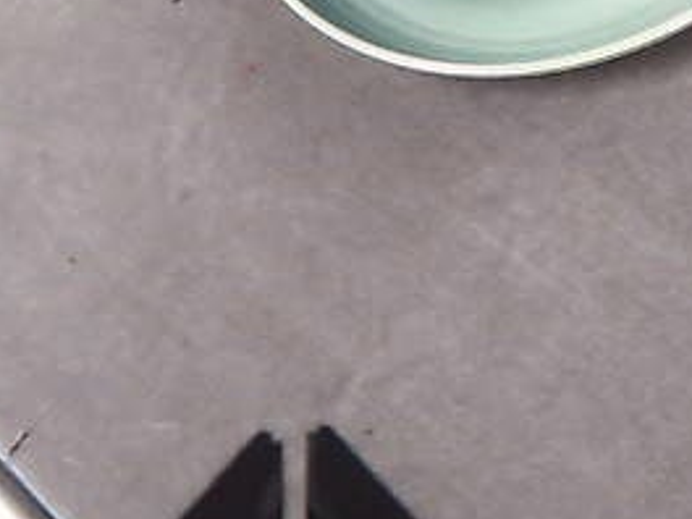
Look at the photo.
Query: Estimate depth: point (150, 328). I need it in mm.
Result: 369 millimetres
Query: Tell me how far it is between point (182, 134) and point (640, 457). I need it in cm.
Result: 17.6 centimetres
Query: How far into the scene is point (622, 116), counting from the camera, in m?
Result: 0.340 metres
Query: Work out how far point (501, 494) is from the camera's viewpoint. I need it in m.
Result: 0.320 metres
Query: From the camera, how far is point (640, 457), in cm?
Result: 31.2 centimetres
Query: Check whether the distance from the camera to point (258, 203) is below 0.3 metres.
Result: No
